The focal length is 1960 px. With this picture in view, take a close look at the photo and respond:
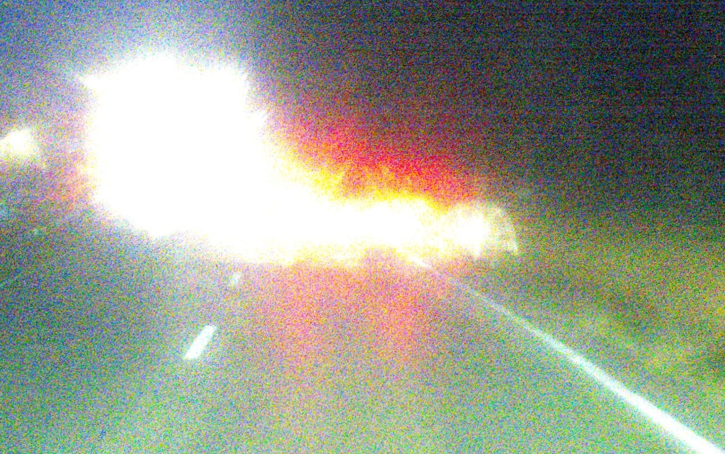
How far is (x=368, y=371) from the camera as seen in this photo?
1683 cm

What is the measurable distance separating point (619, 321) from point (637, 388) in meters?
4.53

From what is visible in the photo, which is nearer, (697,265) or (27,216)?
(697,265)

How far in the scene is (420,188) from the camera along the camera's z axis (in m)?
30.2

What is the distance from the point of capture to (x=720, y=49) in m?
40.7

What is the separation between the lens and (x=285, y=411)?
45.4ft

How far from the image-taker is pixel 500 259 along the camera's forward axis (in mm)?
37169

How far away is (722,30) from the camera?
40857mm

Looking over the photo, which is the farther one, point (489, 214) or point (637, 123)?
point (637, 123)

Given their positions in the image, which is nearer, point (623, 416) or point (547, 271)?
point (623, 416)

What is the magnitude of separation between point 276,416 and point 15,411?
176 centimetres

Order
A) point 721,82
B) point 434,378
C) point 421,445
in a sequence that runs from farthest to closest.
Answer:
1. point 721,82
2. point 434,378
3. point 421,445

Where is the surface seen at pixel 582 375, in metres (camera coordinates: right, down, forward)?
(1.88, 1.25, 16.74)

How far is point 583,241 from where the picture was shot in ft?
117

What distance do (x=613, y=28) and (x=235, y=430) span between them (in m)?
38.6

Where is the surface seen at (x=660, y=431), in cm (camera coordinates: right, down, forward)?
(195, 133, 1285)

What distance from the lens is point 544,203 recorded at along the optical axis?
42522 millimetres

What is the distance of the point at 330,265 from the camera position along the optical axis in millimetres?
30146

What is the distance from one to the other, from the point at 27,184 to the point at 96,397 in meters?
21.5

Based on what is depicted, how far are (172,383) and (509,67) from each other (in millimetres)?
42131

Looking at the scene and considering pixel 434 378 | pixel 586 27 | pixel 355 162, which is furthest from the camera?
pixel 586 27

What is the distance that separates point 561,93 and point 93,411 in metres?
44.4

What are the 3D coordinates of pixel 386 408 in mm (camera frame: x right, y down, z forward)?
(172, 1277, 13903)
